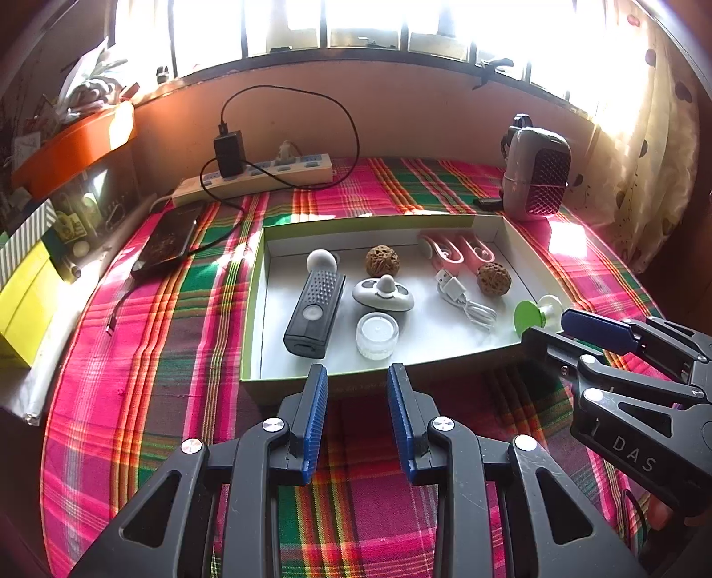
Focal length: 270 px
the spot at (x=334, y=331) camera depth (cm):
19.2
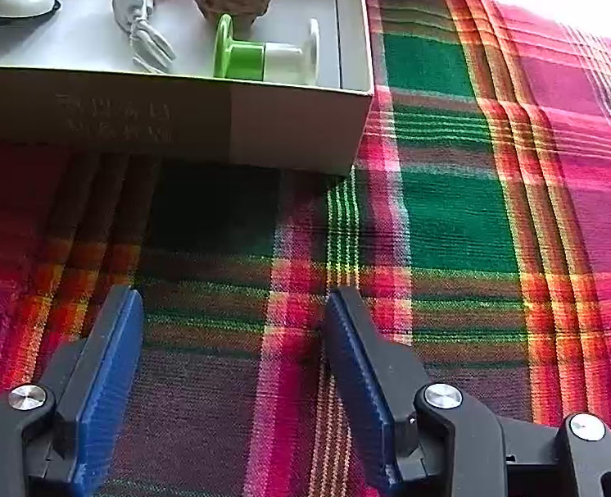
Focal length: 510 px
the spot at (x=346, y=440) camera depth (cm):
11.8
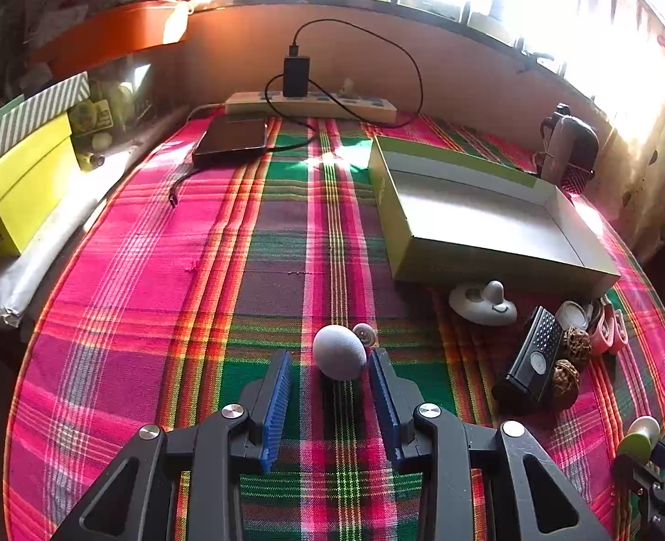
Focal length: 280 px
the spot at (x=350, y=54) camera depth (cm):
40.0
